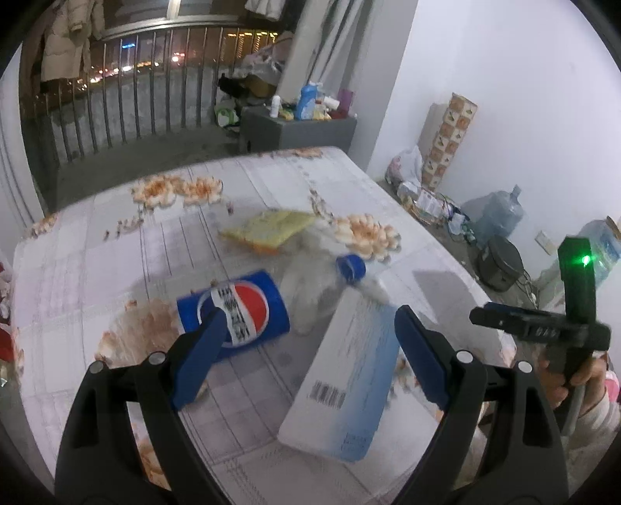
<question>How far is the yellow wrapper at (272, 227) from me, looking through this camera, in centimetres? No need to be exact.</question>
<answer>Looks like 27 centimetres.</answer>
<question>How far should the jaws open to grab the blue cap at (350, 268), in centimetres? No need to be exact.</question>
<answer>3 centimetres or so.</answer>
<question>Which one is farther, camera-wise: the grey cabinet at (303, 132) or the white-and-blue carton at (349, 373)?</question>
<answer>It would be the grey cabinet.</answer>
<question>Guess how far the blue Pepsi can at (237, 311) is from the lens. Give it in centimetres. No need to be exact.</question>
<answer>It's about 16 centimetres away.</answer>
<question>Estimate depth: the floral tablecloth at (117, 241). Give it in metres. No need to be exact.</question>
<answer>Somewhere near 0.25 metres.</answer>
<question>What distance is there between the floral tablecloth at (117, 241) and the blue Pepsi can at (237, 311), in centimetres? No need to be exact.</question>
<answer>About 24 centimetres apart.</answer>
